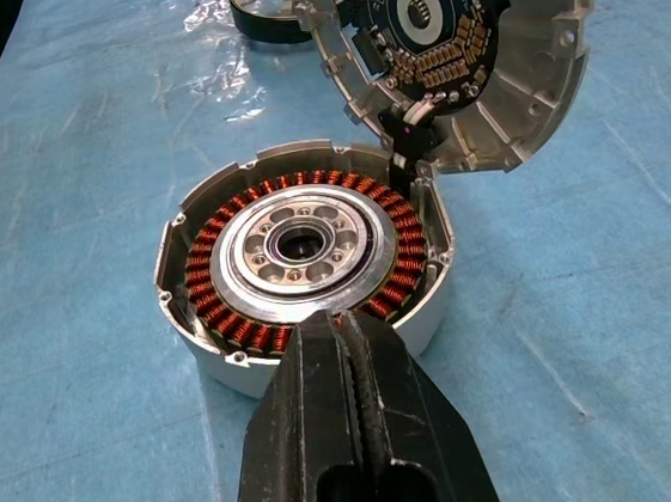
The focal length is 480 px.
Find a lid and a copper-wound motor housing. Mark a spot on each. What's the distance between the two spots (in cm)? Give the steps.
Lid: at (492, 65), depth ≈ 11.9 cm
Copper-wound motor housing: at (233, 323), depth ≈ 14.3 cm
Difference across the image ≈ 9.5 cm
Depth difference = 14.3 − 11.9 = 2.4 cm
Straight-line distance = √(difference across the image² + depth difference²) = √(9.5² + 2.4²) = 9.8 cm
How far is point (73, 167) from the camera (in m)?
0.274
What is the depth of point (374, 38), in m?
0.147
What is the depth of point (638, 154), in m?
0.199
